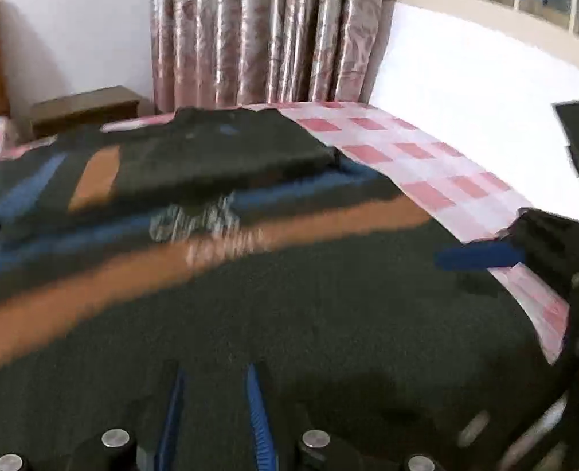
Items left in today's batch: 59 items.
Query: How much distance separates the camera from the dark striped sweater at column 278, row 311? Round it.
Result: ~9 inches
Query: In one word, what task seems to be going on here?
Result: Folding
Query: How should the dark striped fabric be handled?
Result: Grip gently, without stretching it
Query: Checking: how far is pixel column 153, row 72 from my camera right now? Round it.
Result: ~61 inches
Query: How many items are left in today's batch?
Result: 59 items
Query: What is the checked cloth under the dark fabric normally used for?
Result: It is used to cover and protect a table.
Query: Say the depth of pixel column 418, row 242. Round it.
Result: ~12 inches
